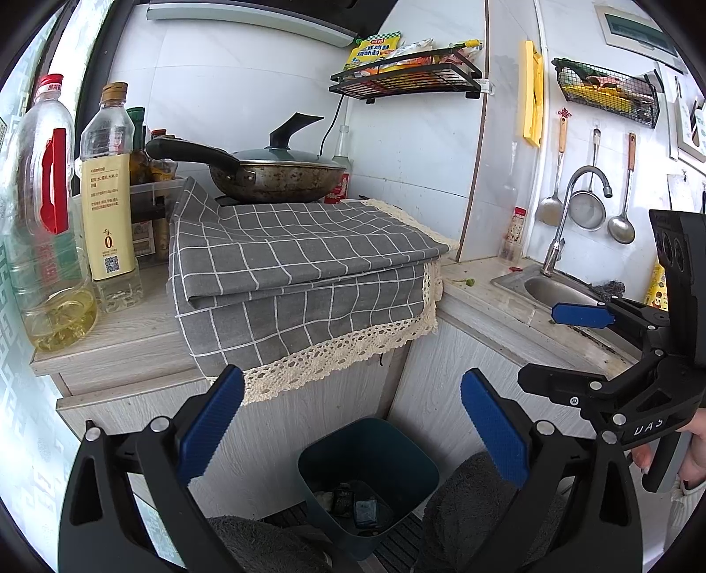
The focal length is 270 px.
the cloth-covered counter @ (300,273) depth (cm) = 25.3
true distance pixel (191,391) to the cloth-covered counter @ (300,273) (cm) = 18.8
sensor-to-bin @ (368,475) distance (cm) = 60.1
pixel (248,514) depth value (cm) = 46.4
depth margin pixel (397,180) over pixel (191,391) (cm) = 38.3
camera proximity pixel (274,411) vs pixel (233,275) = pixel (233,275)
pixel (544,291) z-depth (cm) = 58.4
